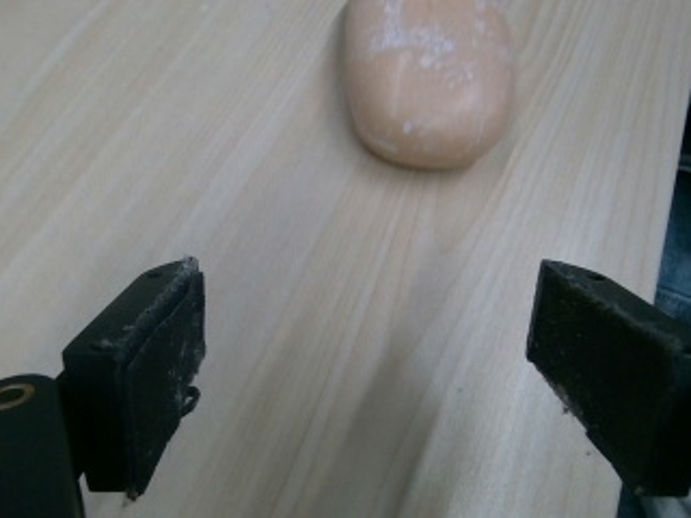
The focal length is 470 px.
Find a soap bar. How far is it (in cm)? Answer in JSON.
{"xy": [428, 50], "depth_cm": 14.8}
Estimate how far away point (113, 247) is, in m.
0.148
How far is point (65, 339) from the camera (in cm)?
13.6
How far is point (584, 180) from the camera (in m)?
0.164
